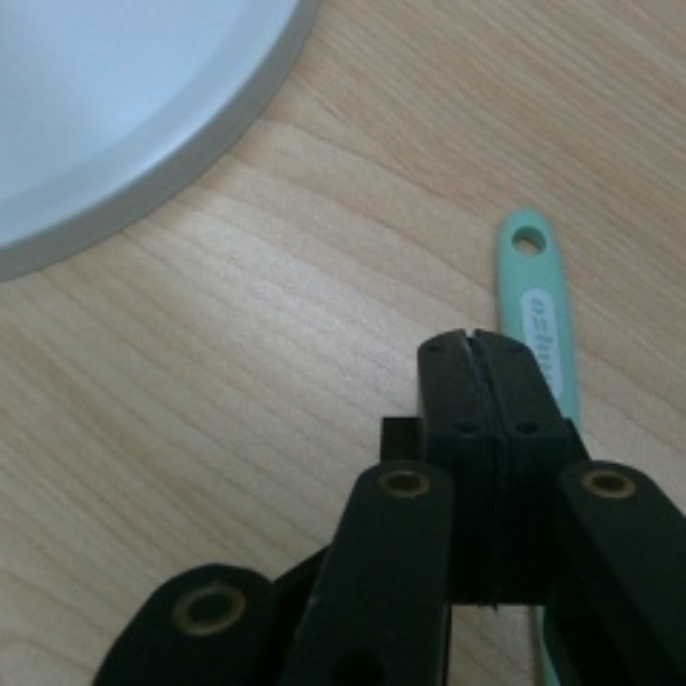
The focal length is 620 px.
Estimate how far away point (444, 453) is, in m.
0.079
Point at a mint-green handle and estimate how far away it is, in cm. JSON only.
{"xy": [533, 292], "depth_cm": 13.7}
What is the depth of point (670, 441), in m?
0.135
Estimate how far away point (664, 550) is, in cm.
6.0
